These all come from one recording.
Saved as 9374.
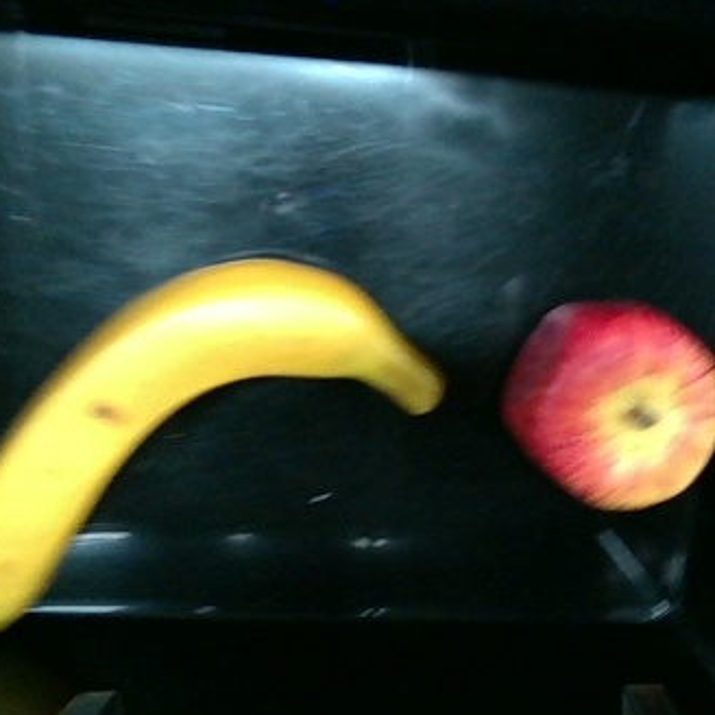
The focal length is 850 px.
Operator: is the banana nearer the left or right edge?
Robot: Left
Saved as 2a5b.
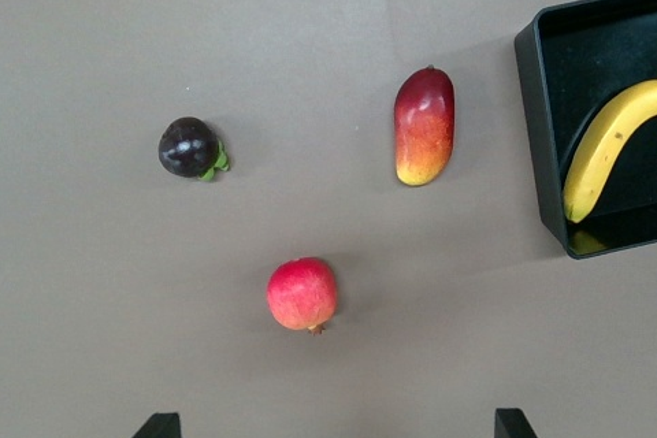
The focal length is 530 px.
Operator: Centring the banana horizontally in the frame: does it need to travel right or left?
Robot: Left
